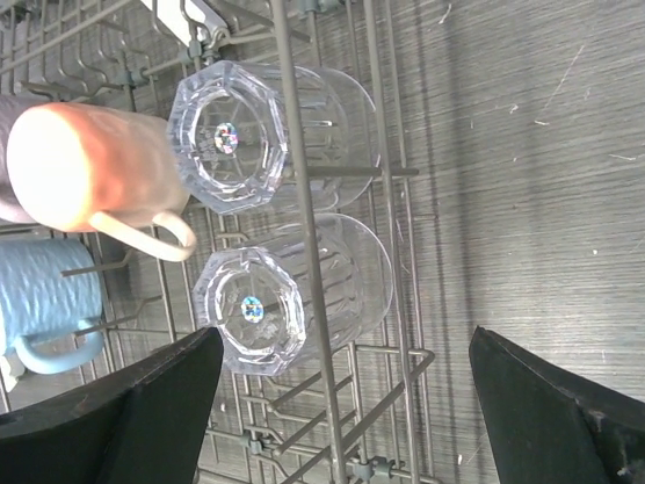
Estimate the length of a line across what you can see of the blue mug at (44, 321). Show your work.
Real size: about 12.1 cm
Edge pixels: (44, 239), (44, 373)
Size in pixels = 373 - 239 = 134 px
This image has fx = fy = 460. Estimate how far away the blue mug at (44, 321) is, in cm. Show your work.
Depth = focal length * real size / size in pixels = 460 * 12.1 / 134 = 41.5 cm
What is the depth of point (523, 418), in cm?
10.5
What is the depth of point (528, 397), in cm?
10.3
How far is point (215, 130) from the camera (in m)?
0.207
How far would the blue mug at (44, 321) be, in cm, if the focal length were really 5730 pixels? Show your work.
Depth = focal length * real size / size in pixels = 5730 * 12.1 / 134 = 517.4 cm
